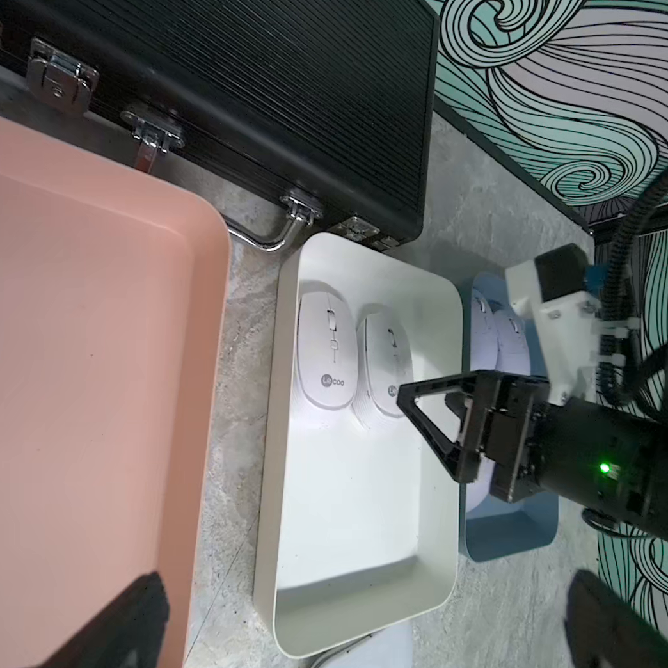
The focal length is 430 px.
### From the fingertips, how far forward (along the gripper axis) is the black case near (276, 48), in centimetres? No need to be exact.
26 centimetres.

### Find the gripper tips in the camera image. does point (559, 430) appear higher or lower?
Higher.

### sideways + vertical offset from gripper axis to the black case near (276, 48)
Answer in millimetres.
56 millimetres to the left, 121 millimetres up.

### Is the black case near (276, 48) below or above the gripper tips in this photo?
Above.

